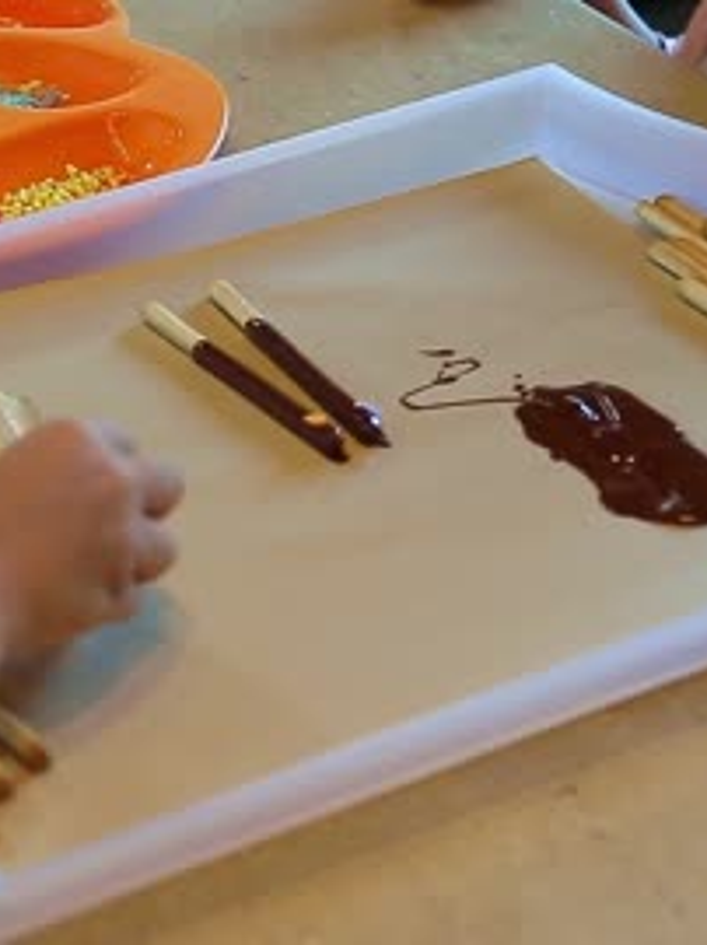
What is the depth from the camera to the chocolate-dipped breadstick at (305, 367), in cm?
84.3
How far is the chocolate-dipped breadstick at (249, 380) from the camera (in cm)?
83.5
